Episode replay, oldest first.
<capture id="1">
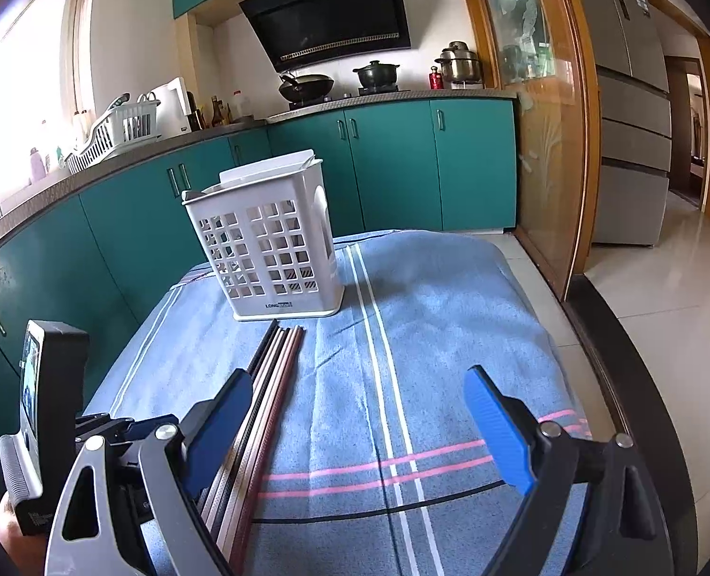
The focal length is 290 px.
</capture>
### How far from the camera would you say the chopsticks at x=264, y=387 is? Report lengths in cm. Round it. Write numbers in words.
twenty-four centimetres

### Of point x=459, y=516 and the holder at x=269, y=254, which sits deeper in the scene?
the holder at x=269, y=254

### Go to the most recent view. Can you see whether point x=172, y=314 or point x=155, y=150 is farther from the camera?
point x=155, y=150

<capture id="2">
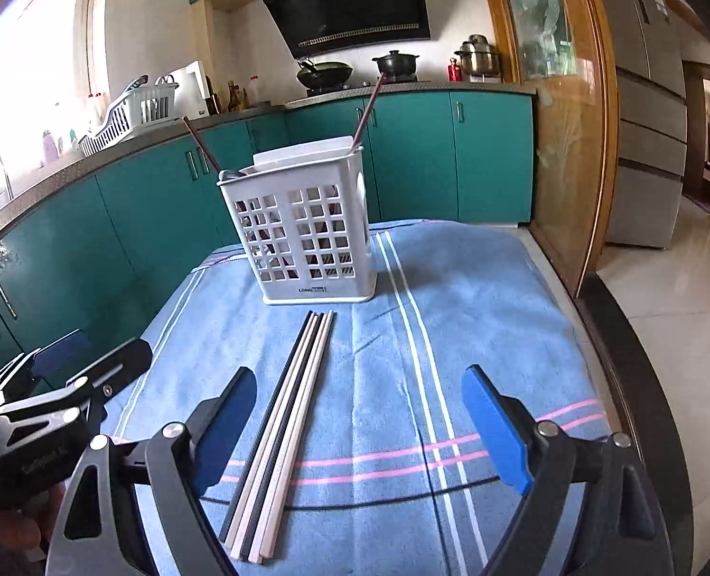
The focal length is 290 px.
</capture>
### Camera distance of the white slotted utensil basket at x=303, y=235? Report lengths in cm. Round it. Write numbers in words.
twenty-eight centimetres

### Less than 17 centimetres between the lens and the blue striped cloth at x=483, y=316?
no

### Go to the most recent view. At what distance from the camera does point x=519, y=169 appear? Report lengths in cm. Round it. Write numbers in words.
one hundred twenty-three centimetres

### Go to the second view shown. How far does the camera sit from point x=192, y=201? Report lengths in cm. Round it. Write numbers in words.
seventy-nine centimetres

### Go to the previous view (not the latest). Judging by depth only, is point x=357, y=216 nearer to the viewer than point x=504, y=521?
no

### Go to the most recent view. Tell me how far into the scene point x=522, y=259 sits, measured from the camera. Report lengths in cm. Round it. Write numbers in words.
thirty-three centimetres

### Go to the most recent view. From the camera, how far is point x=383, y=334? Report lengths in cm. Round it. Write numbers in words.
twenty-seven centimetres

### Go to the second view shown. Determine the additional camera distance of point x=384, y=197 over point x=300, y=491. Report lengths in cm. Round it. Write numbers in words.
one hundred thirty-three centimetres

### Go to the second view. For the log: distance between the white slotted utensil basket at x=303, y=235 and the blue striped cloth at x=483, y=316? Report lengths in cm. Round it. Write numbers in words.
nineteen centimetres

